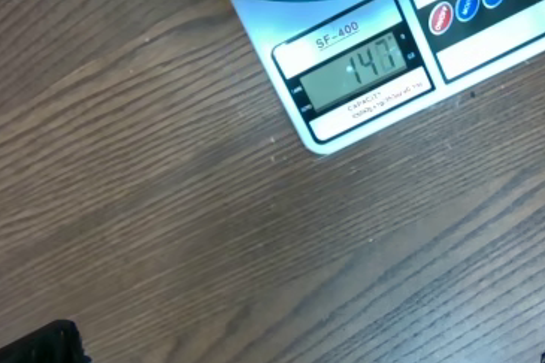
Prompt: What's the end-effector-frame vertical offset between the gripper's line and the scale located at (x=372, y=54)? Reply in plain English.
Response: On the wrist cam picture, the scale is away from where the fingers aim, vertically, by 20mm up.

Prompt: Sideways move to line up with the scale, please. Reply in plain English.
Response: Measured left/right from the fingertips, the scale sits 25mm to the right.

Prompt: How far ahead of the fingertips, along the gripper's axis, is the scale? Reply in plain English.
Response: Along the gripper's pointing direction, the scale lies ahead of the fingertips by 179mm.

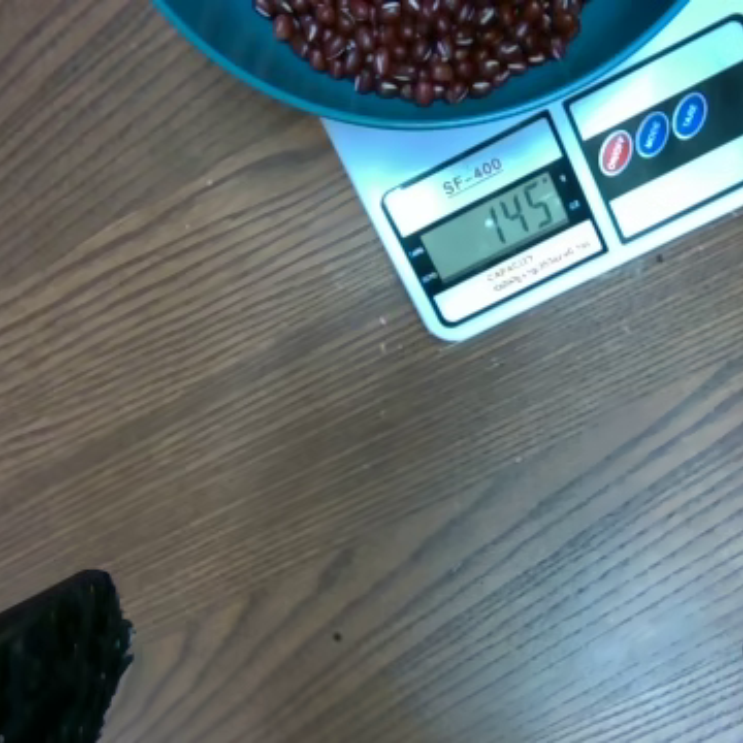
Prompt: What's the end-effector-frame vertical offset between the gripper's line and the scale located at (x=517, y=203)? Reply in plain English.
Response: On the wrist cam picture, the scale is away from where the fingers aim, vertically, by 20mm up.

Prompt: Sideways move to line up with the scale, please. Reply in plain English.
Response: Measured left/right from the fingertips, the scale sits 24mm to the right.

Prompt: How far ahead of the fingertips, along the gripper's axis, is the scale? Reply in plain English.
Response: Along the gripper's pointing direction, the scale lies ahead of the fingertips by 179mm.

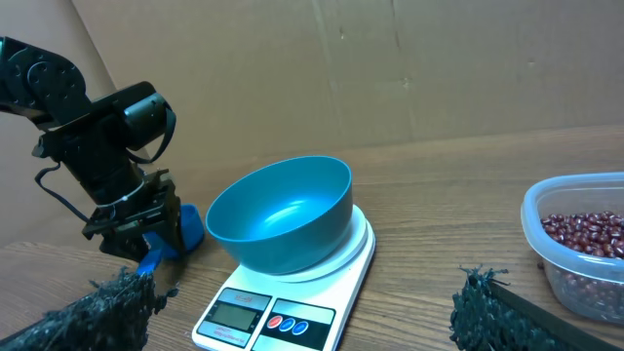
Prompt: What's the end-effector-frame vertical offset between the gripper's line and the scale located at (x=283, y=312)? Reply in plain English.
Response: On the wrist cam picture, the scale is away from where the fingers aim, vertically, by 179mm down.

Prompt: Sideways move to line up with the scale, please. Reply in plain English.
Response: Measured left/right from the fingertips, the scale sits 26mm to the left.

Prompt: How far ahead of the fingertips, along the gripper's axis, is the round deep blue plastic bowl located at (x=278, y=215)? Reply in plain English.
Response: Along the gripper's pointing direction, the round deep blue plastic bowl located at (x=278, y=215) lies ahead of the fingertips by 291mm.

